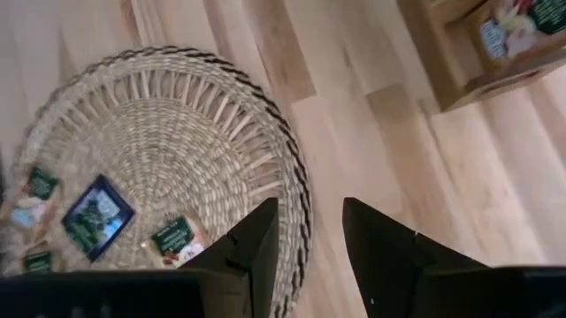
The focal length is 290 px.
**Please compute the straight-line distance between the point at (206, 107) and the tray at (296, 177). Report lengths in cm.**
approx. 12.6 cm

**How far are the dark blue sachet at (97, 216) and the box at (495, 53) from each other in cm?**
approx. 42.1 cm

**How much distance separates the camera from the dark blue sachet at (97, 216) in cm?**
approx. 31.5 cm

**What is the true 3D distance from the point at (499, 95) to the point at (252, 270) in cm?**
approx. 29.5 cm

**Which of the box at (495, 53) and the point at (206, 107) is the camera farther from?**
the point at (206, 107)

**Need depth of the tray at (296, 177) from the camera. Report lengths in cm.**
approx. 28.3 cm

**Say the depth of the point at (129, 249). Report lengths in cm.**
approx. 30.8 cm

